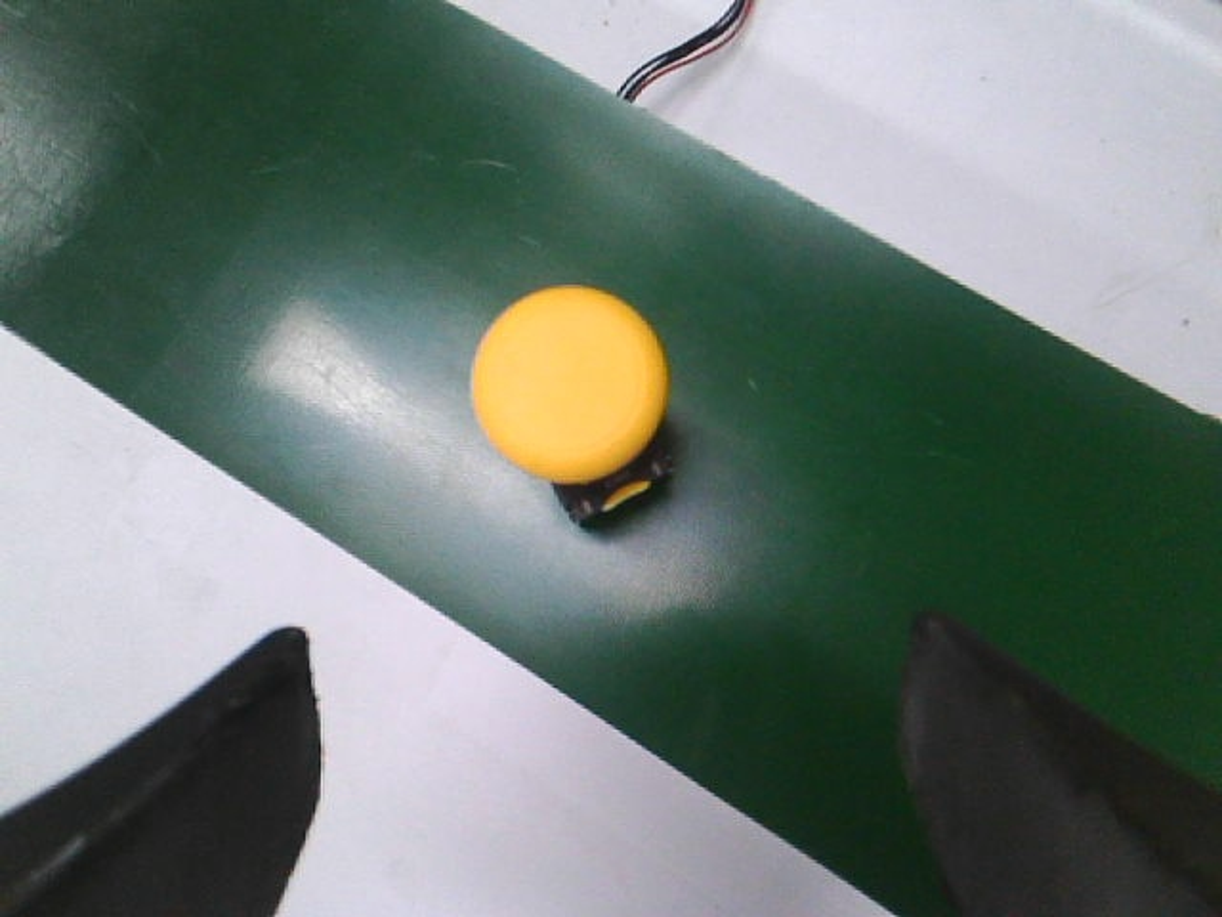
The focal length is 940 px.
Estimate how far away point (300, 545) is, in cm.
31.8
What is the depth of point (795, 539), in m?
0.244
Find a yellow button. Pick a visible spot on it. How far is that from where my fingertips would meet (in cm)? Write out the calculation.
Where the fingertips would meet: pixel (629, 694), depth ≈ 11.7 cm
Yellow button: pixel (569, 381), depth ≈ 17.5 cm
Ahead = object depth - fingertip depth = 17.5 - 11.7 = 5.8 cm
Right of the fingertips ≈ -1.0 cm
Down from the fingertips ≈ -4.2 cm
Total distance = √(ahead² + right² + down²) = √(5.8² + (-1.0)² + (-4.2)²) = 7.2 cm
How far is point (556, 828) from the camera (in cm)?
29.8
